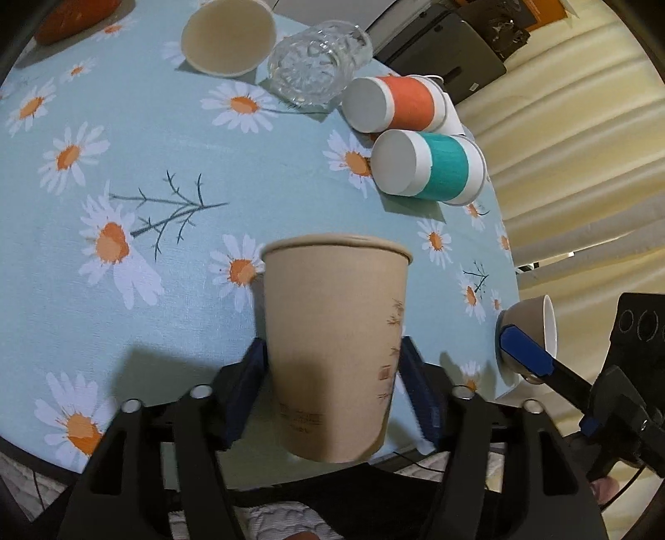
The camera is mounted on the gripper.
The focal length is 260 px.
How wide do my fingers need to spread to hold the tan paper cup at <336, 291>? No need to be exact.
Looks like 52 millimetres.
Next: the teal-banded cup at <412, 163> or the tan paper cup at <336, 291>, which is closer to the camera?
The tan paper cup is closer.
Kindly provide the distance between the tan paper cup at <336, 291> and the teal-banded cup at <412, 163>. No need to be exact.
Estimated: 131 millimetres.
